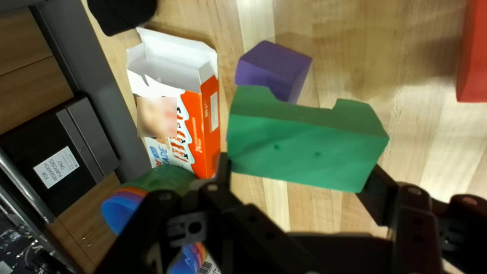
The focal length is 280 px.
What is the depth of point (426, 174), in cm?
19.7
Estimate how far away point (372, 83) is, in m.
0.18
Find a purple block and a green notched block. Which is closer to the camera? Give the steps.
Purple block: at (272, 67), depth ≈ 16.6 cm
Green notched block: at (308, 145), depth ≈ 13.5 cm
Depths: 13.5 < 16.6
Closer to the camera: green notched block
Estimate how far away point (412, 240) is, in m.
0.08
